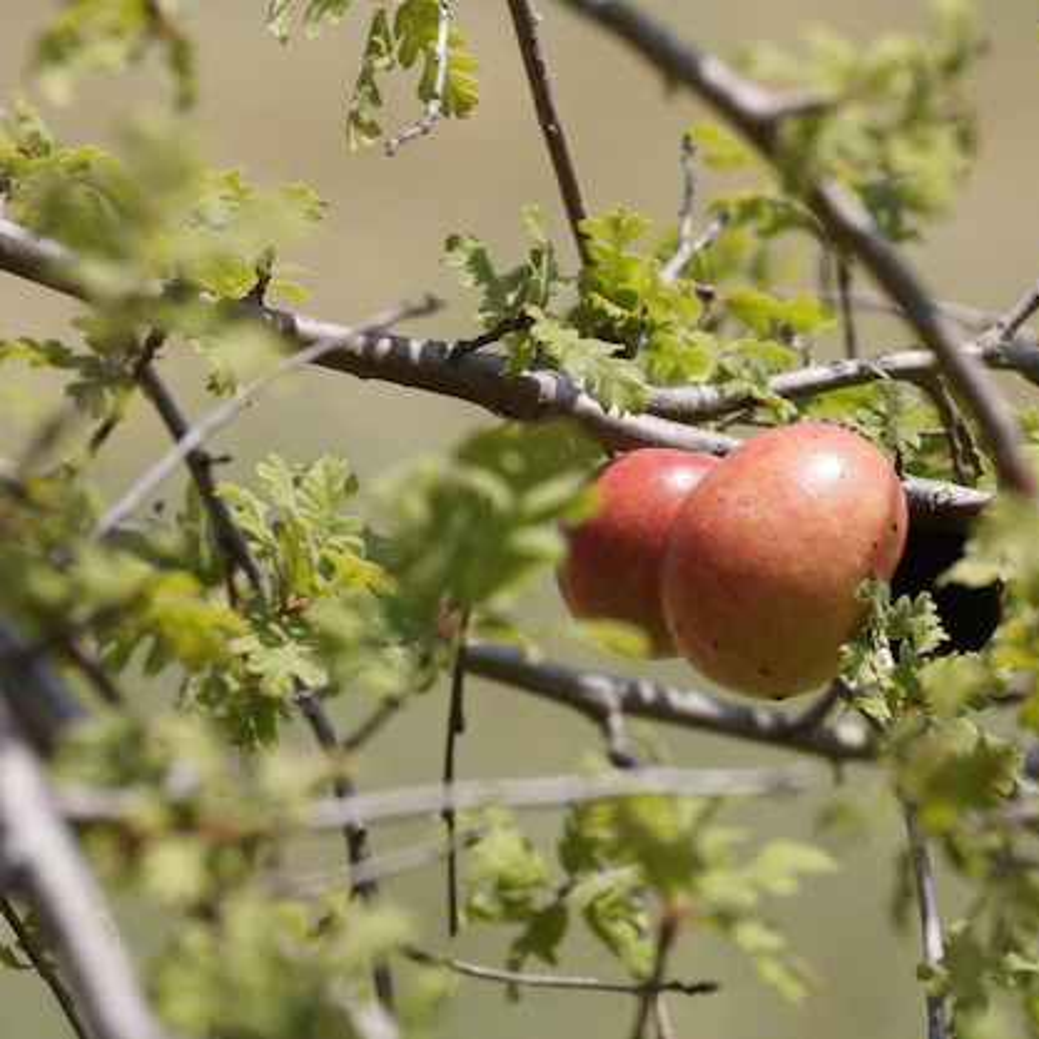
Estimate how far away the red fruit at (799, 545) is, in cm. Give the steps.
Edge pixels: (785, 425), (785, 699)
Actual size ~ 5.0 cm
Apparent size = 699 - 425 = 274 px
Focal length ~ 11570 px
Distance = focal length * actual size / apparent size = 11570 * 5.0 / 274 = 211.1 cm
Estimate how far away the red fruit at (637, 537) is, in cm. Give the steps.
Edge pixels: (699, 452), (653, 658)
Actual size ~ 3.9 cm
Apparent size = sqrt((699 - 653)**2 + (658 - 452)**2) = 211 px
Distance = focal length * actual size / apparent size = 11570 * 3.9 / 211 = 213.9 cm
